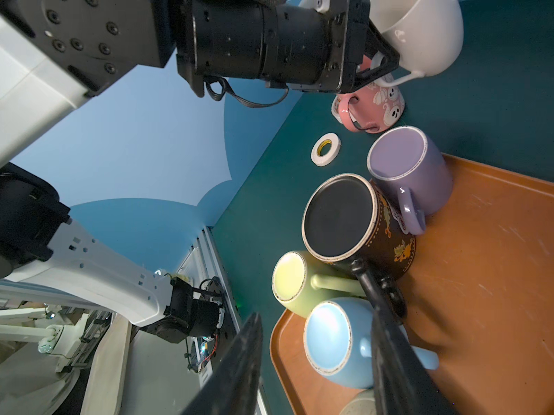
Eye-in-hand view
[request] Is the white mug at x=419, y=35 to the gripper's left or to its right?
[reply] right
[request] Which one, up or down in the camera frame, makes the tool point straight at the white mug at x=419, y=35?
[reply] up
[request] What forward distance along the tool axis separates the fingertips from the white mug at x=419, y=35 (centimetres)? Just the number.
[reply] 20.9
